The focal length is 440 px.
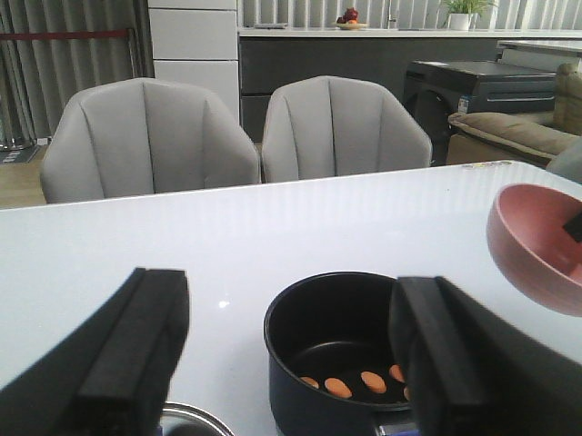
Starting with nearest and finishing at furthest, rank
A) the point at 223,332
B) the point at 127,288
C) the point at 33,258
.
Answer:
1. the point at 127,288
2. the point at 223,332
3. the point at 33,258

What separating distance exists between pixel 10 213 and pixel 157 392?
82.9cm

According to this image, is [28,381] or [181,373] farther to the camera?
[181,373]

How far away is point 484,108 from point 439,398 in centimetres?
212.5

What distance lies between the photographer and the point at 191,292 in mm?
572

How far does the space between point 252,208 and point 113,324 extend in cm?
73.4

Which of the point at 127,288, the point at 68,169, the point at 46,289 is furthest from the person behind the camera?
the point at 68,169

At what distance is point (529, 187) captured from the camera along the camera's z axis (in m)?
0.407

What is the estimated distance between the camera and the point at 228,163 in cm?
110.0

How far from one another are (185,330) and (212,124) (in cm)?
103.8

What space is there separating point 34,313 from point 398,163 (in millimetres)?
956

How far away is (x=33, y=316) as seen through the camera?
52.6 centimetres

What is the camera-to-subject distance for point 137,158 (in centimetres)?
109.8

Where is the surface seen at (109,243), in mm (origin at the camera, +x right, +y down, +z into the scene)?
(-279, 71, 688)

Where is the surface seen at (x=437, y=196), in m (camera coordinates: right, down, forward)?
(0.289, -0.002, 0.886)

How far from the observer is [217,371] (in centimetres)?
44.7

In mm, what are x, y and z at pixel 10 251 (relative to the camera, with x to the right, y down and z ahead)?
(-413, 78, 661)

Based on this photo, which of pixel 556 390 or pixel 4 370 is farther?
pixel 4 370

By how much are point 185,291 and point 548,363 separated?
2.87 inches

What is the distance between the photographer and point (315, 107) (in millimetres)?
1234

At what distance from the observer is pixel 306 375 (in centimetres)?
44.4

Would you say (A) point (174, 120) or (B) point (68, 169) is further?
(A) point (174, 120)

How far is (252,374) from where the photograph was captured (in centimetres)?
44.4
